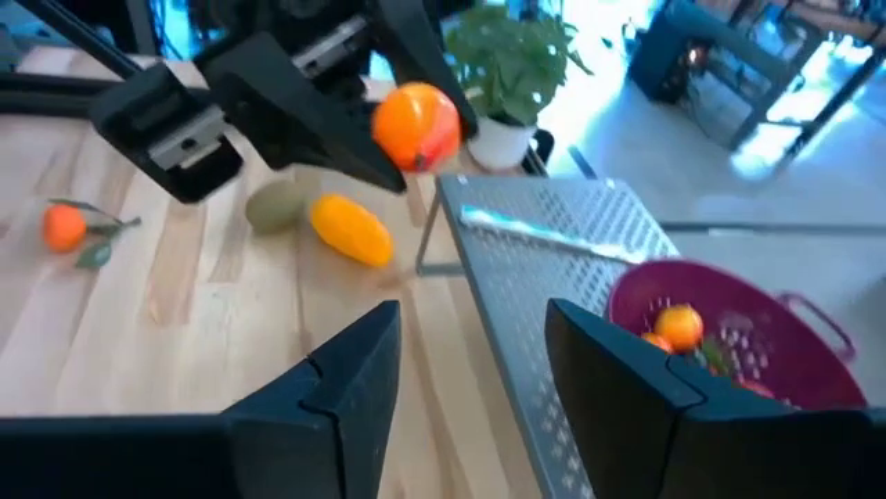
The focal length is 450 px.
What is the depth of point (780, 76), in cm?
280.9
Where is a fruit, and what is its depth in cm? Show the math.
Position in the image: (417, 125)
Opposite edges: (390, 95), (444, 157)
Size in the image = √((444 − 390)² + (157 − 95)²) = 82 px
Physical size ≈ 2.8 cm
Distance = focal length × physical size / size in the image = 450 × 2.8 / 82 = 15.4 cm
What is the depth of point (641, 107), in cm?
315.9
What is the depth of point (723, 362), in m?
0.295
